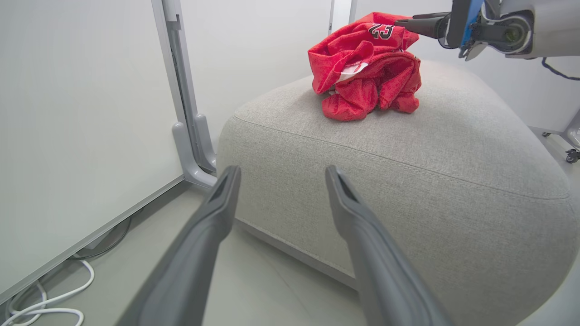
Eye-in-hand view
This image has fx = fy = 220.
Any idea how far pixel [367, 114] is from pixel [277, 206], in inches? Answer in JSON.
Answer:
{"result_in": 8.5}
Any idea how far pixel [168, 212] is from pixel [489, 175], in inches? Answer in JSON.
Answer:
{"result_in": 28.3}
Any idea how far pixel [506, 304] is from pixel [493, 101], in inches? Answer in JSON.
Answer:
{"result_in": 14.1}
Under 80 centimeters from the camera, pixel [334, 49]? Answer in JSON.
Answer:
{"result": true}
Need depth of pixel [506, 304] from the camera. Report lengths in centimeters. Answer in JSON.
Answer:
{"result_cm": 25.6}
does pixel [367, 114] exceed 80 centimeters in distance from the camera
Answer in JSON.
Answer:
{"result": false}
